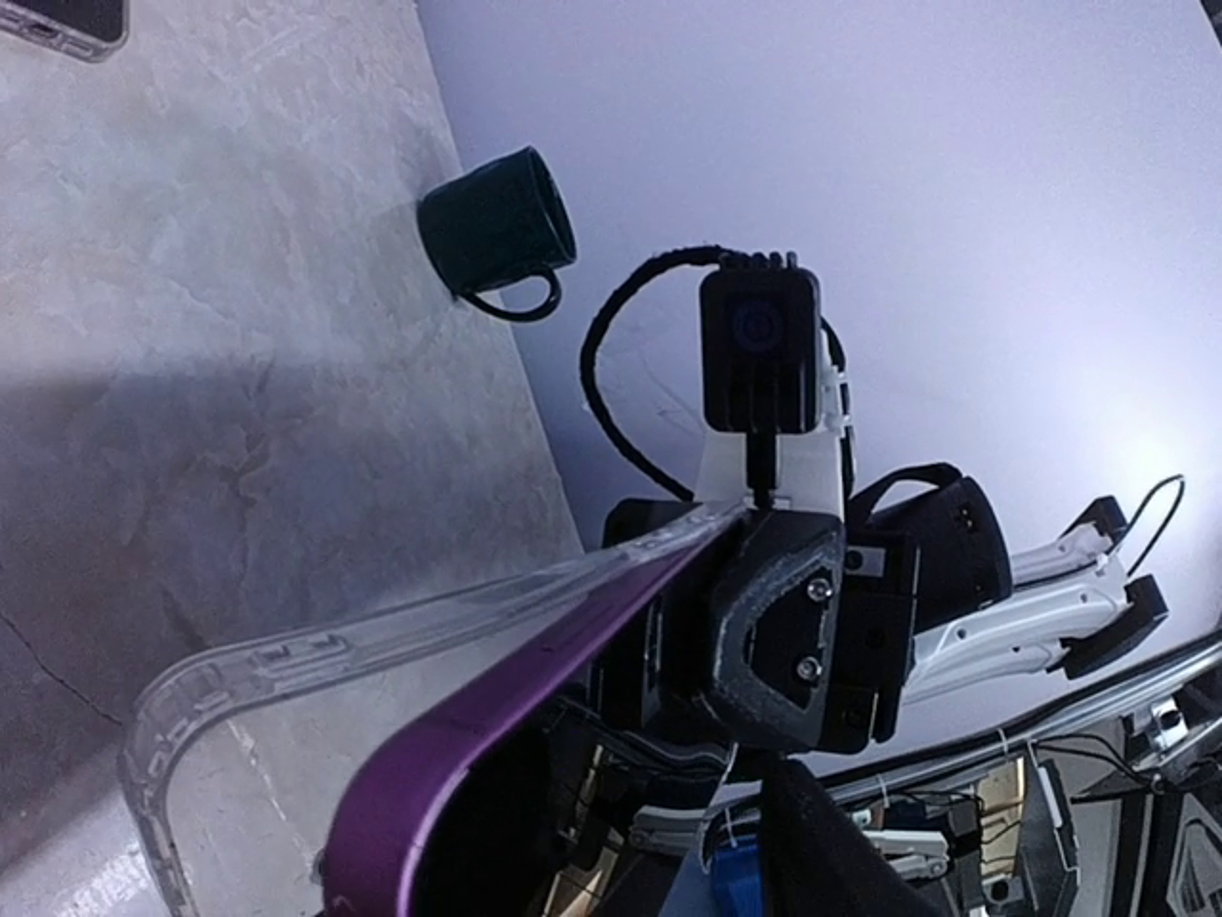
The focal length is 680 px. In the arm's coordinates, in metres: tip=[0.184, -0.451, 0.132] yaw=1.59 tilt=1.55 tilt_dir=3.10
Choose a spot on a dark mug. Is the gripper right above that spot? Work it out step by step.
Dark mug: pixel (493, 224)
Where the gripper would land: (133, 834)
Error right in the image ≈ -0.045 m (measured in the arm's xy plane; from this camera angle, the point appears right of the landing spot)
Error up in the image ≈ 0.379 m
Image right, in the arm's axes = (cos(yaw), sin(yaw)) = (cos(1.59), sin(1.59)) = (-0.019, 1.000)
Image up, in the arm's axes = (-sin(yaw), cos(yaw)) = (-1.000, -0.019)
Move = error right · image right + error up · image up = -0.045 · (-0.019, 1.000) + 0.379 · (-1.000, -0.019) = (-0.378, -0.052) m
New position = tip + move = (0.184, -0.451) + (-0.378, -0.052) = (-0.194, -0.503) m
Distance to move = √((-0.378)² + (-0.052)²) = 0.382 m
Lined up (within 0.02 m)? 0.382 ≥ 0.02, so no
